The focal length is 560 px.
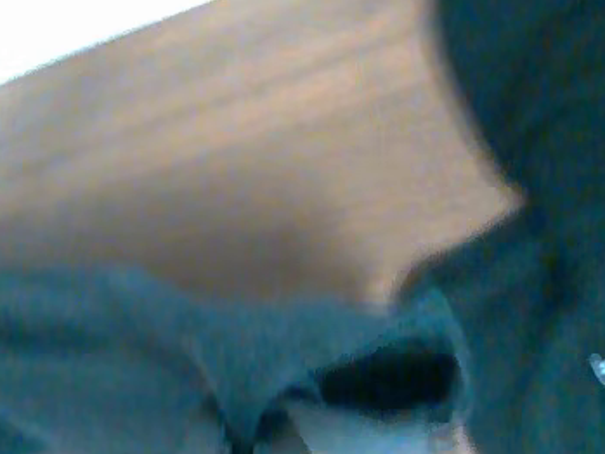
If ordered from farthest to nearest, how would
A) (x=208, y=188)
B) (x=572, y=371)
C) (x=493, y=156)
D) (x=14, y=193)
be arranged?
1. (x=14, y=193)
2. (x=208, y=188)
3. (x=493, y=156)
4. (x=572, y=371)

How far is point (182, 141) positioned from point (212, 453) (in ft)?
1.282

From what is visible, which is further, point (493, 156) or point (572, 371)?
point (493, 156)

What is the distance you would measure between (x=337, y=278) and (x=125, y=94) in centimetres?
24.4

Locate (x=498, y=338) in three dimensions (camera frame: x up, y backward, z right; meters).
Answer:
(-0.064, -0.336, 0.111)

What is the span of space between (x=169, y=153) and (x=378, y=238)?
0.586ft

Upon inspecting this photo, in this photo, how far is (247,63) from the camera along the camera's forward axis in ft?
1.472

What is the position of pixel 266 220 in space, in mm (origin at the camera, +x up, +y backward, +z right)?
(4, -402, -27)

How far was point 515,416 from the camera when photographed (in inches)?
12.64

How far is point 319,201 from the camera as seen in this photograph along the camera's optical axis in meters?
0.398

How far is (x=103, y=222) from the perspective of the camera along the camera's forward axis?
0.431 m

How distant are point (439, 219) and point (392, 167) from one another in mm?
48

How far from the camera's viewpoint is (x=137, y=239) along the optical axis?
0.420m

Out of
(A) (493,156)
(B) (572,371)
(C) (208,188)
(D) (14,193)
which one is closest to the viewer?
(B) (572,371)

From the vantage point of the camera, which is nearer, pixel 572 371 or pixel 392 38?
pixel 572 371

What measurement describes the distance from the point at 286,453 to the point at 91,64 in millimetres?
488

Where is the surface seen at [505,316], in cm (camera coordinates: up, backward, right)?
(-5.1, -34.0, 11.6)

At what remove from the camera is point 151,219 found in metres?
0.423

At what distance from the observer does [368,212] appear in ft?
1.272

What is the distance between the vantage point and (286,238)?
0.394m

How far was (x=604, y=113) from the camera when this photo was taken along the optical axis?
14.30 inches

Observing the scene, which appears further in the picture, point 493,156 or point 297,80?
point 297,80

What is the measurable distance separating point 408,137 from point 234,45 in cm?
16.6
